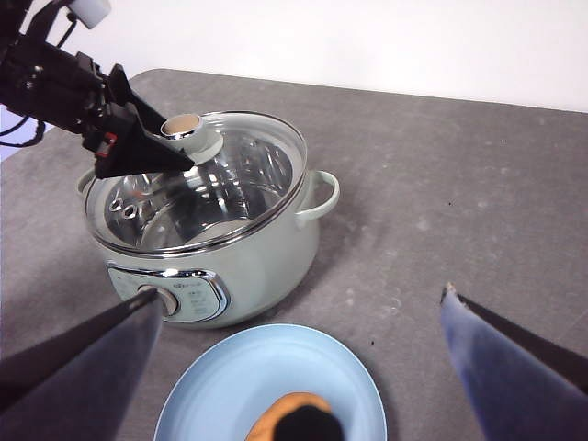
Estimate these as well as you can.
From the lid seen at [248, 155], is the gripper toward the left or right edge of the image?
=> right
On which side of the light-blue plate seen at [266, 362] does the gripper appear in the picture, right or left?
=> right
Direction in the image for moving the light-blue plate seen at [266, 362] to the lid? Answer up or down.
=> up
